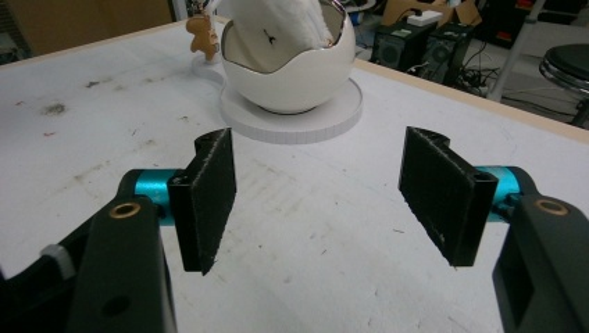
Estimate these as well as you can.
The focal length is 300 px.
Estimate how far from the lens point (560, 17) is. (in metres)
2.011 metres.

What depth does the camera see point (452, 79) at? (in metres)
1.664 metres.

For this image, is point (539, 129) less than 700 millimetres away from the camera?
Yes.

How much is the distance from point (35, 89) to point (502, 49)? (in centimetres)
272.5 centimetres.

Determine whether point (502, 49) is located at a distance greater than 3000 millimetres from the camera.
No.

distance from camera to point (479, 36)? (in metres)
2.397 metres.

